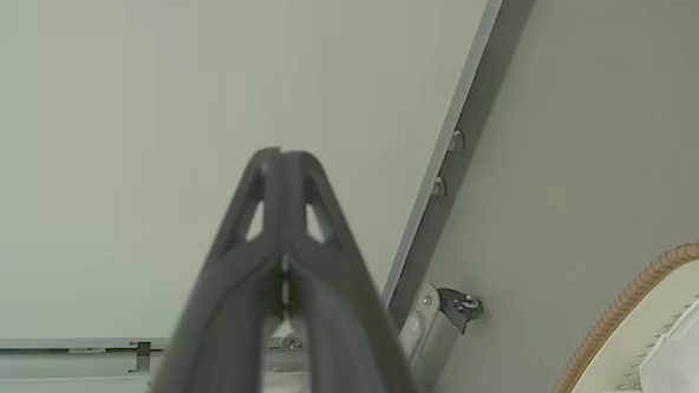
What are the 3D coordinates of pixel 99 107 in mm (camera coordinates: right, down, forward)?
(-316, -110, 697)

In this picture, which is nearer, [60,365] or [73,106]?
[73,106]

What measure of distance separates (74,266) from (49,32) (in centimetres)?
37.6

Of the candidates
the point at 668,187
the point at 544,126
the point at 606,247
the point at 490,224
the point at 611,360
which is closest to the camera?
the point at 611,360

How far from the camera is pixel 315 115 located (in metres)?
0.783

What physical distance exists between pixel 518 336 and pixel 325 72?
424mm

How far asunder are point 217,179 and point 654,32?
0.549 m

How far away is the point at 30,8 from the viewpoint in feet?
1.965

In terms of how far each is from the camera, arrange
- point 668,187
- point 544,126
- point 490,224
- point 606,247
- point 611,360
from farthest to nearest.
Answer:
point 490,224, point 544,126, point 606,247, point 668,187, point 611,360

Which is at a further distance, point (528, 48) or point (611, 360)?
point (528, 48)

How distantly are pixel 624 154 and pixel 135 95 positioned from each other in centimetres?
56.3

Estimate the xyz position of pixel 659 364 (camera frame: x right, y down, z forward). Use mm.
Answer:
(231, 124, 490)

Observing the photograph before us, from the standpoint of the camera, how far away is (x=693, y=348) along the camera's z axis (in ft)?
1.571

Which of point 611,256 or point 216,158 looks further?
point 216,158

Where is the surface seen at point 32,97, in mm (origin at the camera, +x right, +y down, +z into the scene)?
(-391, -119, 663)

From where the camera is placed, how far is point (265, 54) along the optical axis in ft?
2.323

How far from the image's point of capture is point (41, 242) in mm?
800

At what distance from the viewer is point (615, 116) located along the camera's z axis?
0.661 m

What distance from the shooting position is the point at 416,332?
92.3 centimetres

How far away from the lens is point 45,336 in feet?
3.018

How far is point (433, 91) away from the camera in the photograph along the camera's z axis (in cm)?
80.3

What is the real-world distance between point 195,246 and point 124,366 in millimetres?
239

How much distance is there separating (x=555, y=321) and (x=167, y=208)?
1.711 ft
